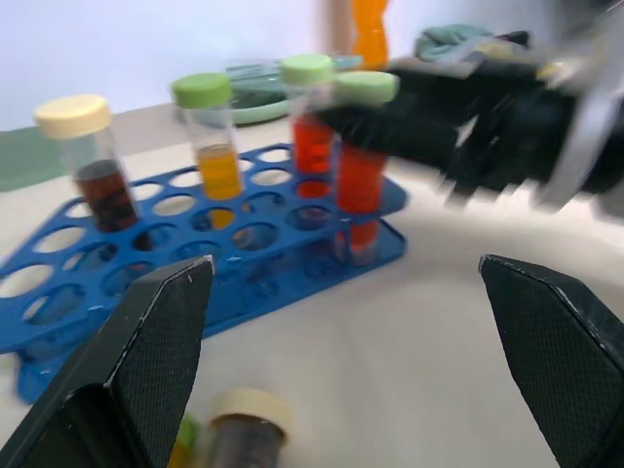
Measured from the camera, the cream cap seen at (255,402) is 15 cm away.
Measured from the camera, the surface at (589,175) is 17 cm away.
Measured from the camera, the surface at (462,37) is 73 cm away.
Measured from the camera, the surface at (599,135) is 15 cm away.
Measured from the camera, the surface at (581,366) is 6 cm away.
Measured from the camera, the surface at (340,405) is 18 cm away.
